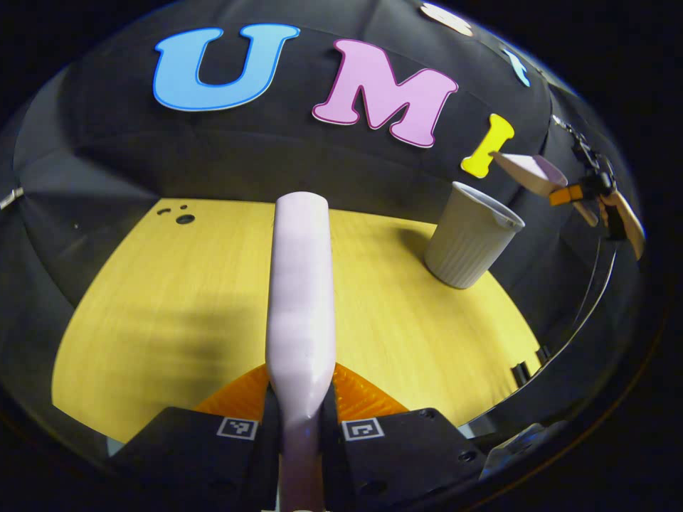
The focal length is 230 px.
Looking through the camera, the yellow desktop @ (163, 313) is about 11.0 inches away.
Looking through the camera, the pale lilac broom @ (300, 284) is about 4.6 inches away.
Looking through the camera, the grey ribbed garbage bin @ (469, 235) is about 18.5 inches away.
